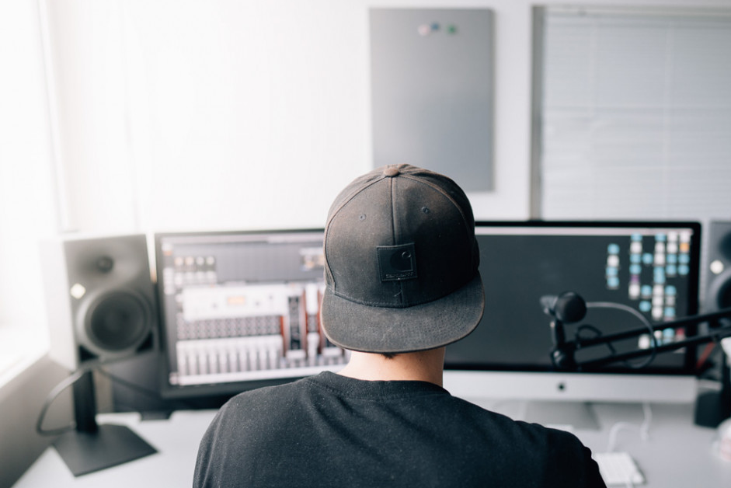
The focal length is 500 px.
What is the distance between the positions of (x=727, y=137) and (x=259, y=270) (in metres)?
1.96

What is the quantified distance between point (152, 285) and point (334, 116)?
904 mm

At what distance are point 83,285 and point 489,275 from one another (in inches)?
39.9

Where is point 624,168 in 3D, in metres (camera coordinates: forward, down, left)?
(2.00, -0.31, -1.07)

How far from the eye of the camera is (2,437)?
139 cm

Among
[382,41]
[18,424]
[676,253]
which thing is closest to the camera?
[676,253]

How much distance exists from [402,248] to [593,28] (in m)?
1.71

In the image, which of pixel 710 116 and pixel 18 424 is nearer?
pixel 18 424

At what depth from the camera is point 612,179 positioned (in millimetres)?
2012

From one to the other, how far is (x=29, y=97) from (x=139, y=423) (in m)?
1.08

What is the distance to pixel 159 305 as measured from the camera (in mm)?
1397

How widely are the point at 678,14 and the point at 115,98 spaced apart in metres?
2.16

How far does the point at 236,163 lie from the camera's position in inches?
75.1

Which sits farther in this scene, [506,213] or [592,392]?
[506,213]

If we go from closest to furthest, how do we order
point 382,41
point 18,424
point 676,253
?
1. point 676,253
2. point 18,424
3. point 382,41

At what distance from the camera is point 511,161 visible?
6.42 ft

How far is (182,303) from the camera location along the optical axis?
1381mm

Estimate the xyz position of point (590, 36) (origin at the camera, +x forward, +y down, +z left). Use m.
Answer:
(1.91, -0.82, -0.90)

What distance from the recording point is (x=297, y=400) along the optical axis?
731 millimetres

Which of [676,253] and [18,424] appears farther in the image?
[18,424]

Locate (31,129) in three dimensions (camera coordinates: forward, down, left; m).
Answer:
(1.69, -0.37, 1.06)

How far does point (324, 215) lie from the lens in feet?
6.46

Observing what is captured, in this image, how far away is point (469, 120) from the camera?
1909 mm
